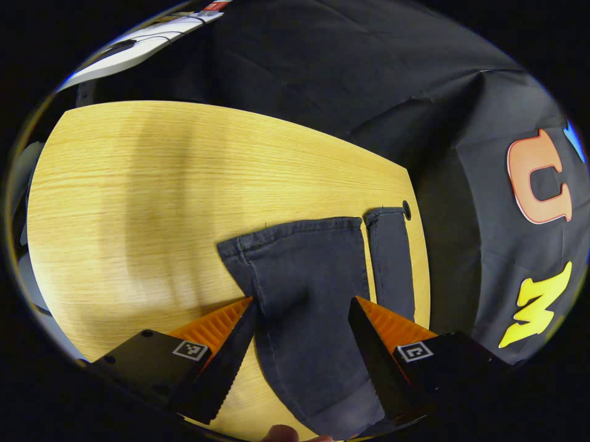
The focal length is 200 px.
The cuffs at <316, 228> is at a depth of 20cm.
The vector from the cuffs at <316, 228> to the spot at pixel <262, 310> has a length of 11cm.
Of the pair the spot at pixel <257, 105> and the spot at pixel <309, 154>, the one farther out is the spot at pixel <257, 105>.
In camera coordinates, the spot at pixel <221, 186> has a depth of 15cm.
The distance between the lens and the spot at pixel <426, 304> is 47cm.
